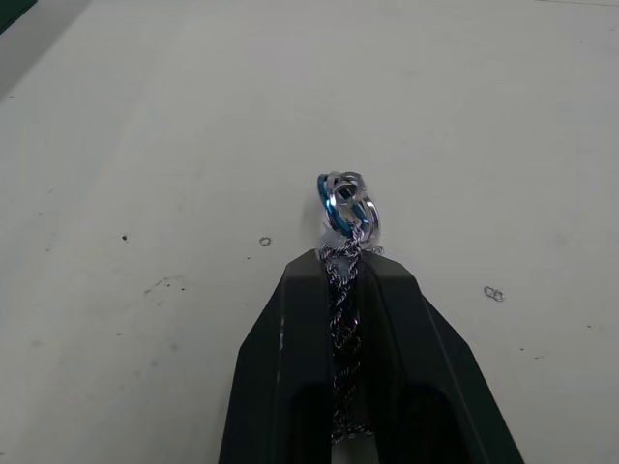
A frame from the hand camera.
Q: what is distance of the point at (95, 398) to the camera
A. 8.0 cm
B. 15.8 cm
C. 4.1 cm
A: A. 8.0 cm
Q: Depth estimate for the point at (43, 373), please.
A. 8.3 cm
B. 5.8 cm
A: A. 8.3 cm
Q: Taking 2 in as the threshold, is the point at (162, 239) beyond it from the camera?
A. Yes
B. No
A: A. Yes
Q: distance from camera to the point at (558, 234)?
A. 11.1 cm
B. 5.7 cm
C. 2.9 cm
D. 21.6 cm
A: A. 11.1 cm
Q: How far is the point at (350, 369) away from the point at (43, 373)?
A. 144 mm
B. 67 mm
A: B. 67 mm
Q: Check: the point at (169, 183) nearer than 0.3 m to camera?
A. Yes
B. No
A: A. Yes
